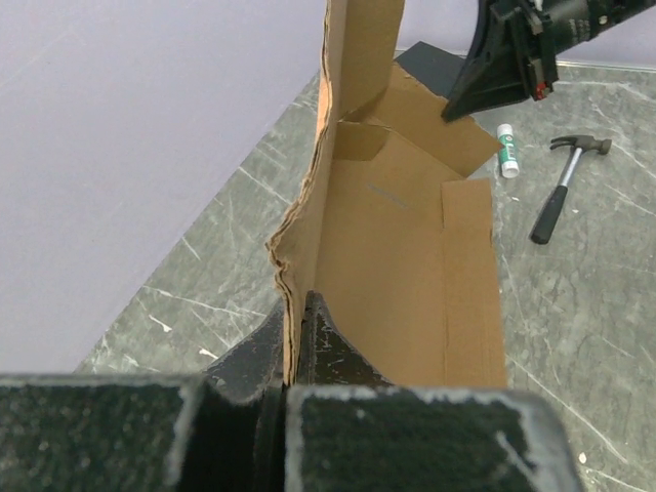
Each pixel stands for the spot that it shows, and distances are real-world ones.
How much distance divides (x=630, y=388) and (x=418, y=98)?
1.086 feet

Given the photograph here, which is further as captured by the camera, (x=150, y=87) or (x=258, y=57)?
(x=258, y=57)

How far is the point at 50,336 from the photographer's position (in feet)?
1.833

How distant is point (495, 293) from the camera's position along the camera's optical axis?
467 mm

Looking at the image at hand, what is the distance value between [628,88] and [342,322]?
20.30 inches

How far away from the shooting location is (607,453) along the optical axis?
0.373 meters

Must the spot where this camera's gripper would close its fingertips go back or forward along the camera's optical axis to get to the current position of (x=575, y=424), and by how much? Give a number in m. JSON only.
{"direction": "forward", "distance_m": 0.242}

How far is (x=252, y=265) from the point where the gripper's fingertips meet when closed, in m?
0.467

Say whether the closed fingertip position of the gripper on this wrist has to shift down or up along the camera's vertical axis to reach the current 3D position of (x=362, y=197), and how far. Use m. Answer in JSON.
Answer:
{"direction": "up", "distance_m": 0.070}

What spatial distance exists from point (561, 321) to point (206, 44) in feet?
1.886

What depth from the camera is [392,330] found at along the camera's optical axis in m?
0.432

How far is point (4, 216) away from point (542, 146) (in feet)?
2.135

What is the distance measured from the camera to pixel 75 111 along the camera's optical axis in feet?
1.666

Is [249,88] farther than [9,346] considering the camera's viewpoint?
Yes

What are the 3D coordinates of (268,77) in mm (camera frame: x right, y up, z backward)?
(-100, 281, -739)

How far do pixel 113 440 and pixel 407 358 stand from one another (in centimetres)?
41.8

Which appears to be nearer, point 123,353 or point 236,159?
point 123,353

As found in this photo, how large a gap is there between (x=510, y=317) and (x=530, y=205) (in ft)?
0.493

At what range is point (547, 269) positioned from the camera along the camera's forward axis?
481mm

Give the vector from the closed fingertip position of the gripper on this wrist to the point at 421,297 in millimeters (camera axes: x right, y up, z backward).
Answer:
(106, -36, -317)

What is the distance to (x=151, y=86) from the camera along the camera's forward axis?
1.890 feet

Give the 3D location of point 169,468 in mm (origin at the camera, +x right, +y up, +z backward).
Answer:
(-11, -16, -31)

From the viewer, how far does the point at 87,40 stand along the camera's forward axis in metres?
0.497

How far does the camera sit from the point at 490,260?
485mm

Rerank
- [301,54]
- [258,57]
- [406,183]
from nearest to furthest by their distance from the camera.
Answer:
1. [406,183]
2. [258,57]
3. [301,54]

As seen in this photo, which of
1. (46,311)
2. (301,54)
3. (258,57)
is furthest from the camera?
(301,54)

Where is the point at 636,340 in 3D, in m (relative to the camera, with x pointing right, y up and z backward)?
(0.291, -0.090, -0.415)
